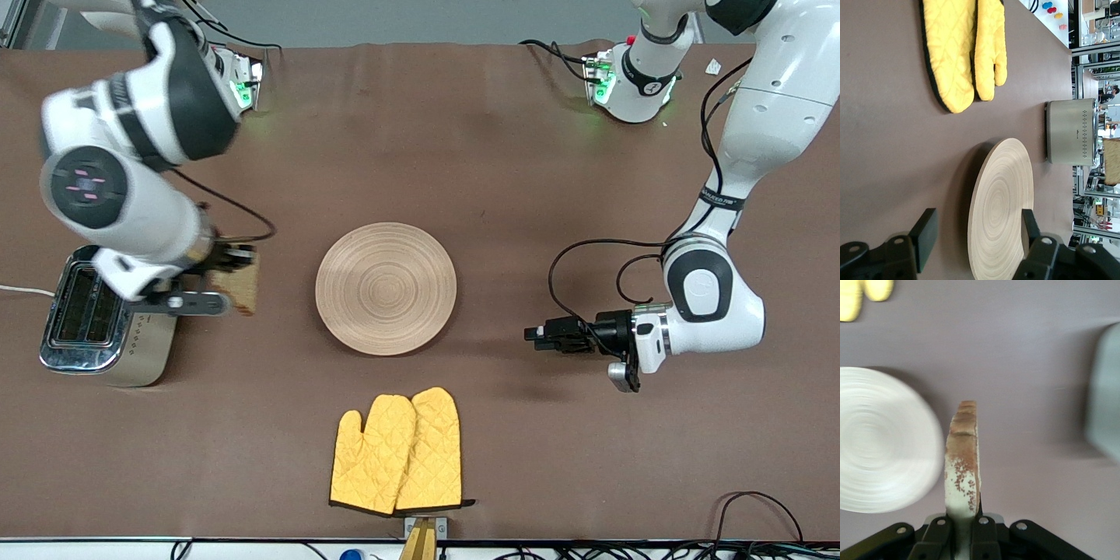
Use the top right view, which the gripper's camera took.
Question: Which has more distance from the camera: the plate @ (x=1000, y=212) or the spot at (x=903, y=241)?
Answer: plate @ (x=1000, y=212)

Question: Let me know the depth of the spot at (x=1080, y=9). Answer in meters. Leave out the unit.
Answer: 1.869

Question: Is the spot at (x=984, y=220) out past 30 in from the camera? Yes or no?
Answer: no

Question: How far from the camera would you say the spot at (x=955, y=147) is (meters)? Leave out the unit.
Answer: 0.374

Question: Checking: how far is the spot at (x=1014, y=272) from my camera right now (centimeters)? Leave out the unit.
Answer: 50.9

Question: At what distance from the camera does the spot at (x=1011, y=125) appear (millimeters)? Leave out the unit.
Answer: 571

